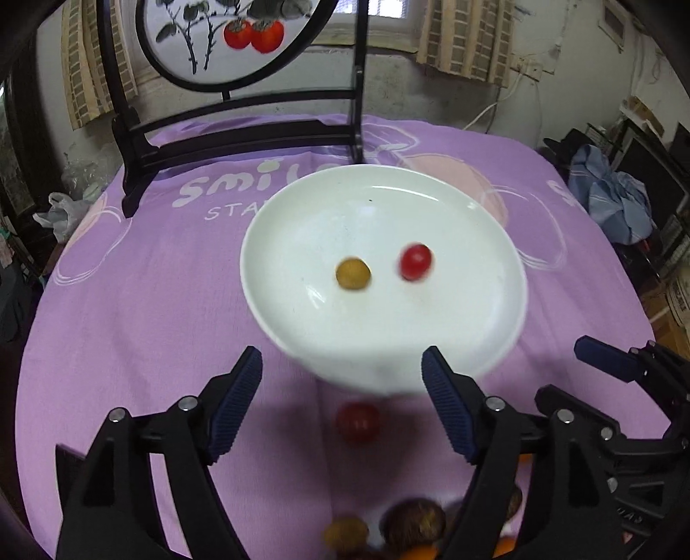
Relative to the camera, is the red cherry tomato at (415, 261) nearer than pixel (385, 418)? No
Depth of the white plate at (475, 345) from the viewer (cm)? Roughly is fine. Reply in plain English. 19cm from the camera.
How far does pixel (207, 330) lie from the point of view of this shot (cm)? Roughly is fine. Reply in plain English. The depth is 20cm.
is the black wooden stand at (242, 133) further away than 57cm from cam No
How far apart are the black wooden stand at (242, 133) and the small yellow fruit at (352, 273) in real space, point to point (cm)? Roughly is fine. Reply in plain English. Approximately 27cm.
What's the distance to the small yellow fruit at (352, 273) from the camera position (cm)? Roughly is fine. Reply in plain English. Looks like 21cm.
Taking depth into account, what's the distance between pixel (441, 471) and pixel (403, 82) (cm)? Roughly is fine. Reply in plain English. Best guess: 105cm.
